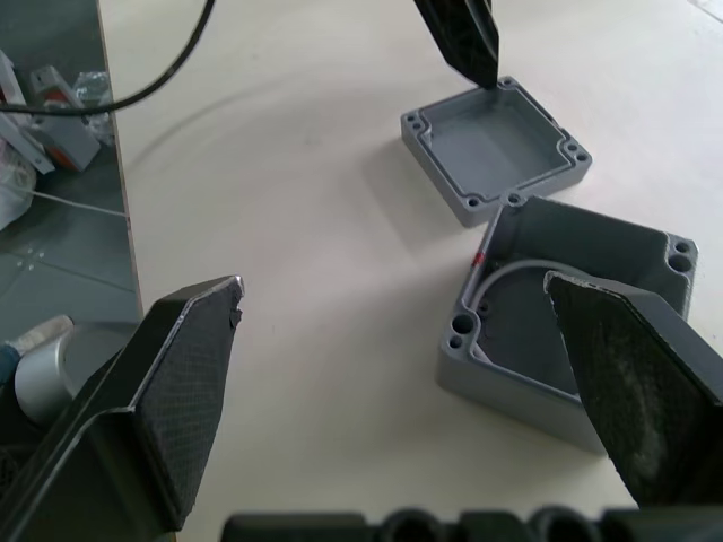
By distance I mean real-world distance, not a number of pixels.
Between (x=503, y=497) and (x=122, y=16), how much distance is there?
43.1cm

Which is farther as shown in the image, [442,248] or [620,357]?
[442,248]

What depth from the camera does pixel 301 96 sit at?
28.5 cm

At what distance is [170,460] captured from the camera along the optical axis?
2.54 inches

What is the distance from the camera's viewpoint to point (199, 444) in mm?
75

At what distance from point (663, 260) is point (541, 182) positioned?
72 millimetres

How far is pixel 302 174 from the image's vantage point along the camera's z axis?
24.9 cm

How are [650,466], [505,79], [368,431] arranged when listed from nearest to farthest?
[650,466]
[368,431]
[505,79]

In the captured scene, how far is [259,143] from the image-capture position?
265 millimetres

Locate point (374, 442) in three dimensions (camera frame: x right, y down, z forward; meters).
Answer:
(0.005, 0.065, 0.163)

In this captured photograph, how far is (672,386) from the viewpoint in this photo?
0.203 ft

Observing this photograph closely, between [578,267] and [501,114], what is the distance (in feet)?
0.359

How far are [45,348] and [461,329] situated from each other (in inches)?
12.83

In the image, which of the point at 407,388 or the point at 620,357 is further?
the point at 407,388

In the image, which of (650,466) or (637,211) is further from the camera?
(637,211)

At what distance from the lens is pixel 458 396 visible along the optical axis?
16.9 cm

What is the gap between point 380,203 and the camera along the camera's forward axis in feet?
0.761

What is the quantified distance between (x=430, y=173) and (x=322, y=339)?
0.105m

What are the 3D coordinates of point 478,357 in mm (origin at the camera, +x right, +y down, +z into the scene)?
(39, 30, 147)

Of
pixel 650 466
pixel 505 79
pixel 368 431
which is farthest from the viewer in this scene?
pixel 505 79

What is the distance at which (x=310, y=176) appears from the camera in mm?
248

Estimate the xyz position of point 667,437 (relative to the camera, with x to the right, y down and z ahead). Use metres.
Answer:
(0.044, 0.025, 0.063)

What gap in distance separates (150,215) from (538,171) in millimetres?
207
